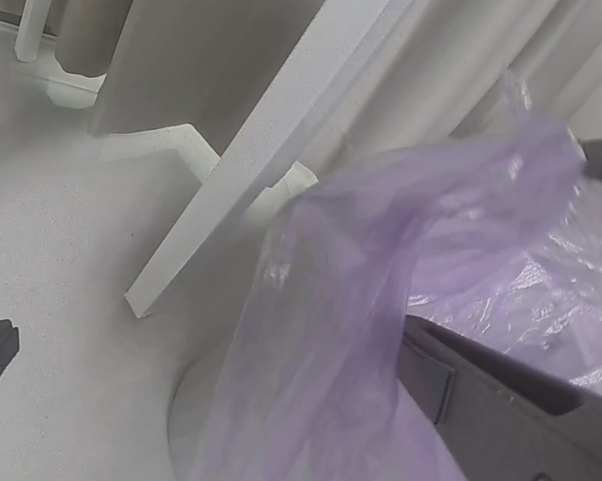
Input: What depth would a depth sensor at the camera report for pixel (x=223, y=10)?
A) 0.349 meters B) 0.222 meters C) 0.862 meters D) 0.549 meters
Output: A
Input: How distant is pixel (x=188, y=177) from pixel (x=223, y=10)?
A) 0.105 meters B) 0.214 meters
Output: B
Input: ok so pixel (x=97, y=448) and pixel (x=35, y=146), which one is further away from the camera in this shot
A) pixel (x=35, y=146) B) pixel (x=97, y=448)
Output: A
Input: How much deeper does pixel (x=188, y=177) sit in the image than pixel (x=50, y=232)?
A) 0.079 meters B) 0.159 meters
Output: B
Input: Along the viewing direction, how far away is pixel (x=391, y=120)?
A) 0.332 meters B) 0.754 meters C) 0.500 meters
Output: C
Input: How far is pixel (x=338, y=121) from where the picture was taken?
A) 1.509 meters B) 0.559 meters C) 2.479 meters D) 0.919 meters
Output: B
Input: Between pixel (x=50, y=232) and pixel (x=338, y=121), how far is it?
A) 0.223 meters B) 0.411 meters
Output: B
